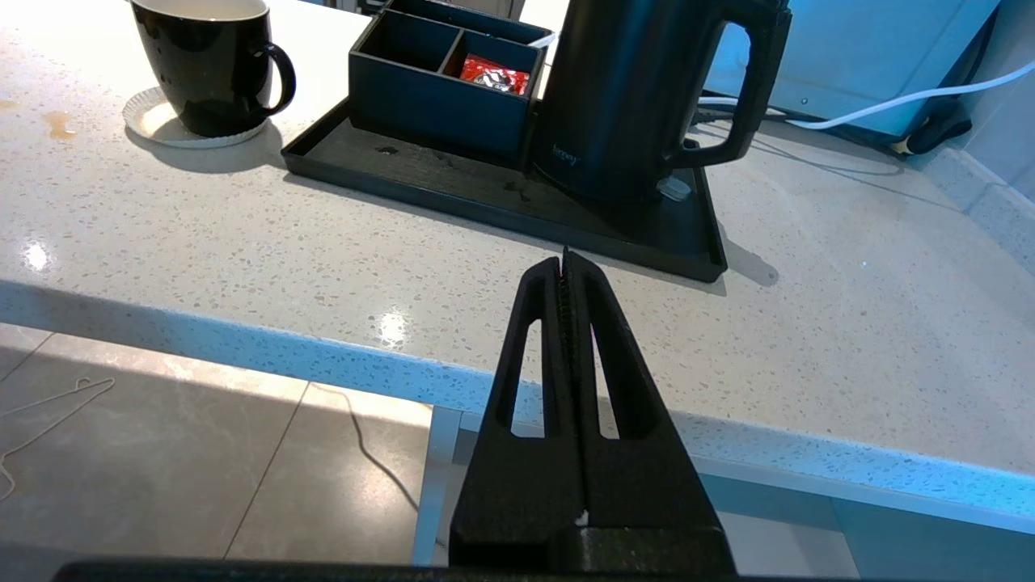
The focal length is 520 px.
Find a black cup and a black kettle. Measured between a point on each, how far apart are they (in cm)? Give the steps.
Black cup: at (207, 65), depth ≈ 37.5 cm
Black kettle: at (623, 97), depth ≈ 40.6 cm
Gap across the image ≈ 30.7 cm
Depth gap = 40.6 - 37.5 = 3.1 cm
Total distance = √(gap across the image² + depth gap²) = √(30.7² + 3.1²) = 30.9 cm
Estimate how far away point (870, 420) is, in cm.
31.9
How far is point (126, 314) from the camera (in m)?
0.28
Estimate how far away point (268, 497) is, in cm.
103.7
